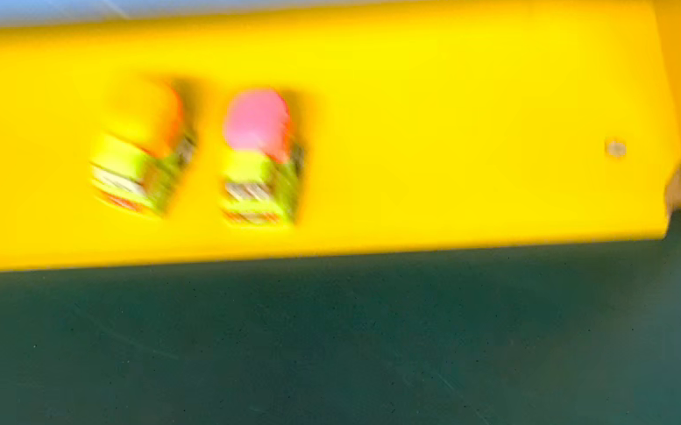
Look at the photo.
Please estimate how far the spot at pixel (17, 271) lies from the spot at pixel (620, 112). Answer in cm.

approximately 28.2 cm

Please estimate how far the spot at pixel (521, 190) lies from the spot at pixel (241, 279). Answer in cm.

approximately 12.9 cm

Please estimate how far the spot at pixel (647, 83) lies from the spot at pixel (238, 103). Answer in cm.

approximately 18.3 cm

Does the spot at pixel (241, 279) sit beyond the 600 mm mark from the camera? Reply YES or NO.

NO

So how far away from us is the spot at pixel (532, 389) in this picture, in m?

approximately 0.228 m

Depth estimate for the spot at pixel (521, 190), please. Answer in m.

approximately 0.256 m

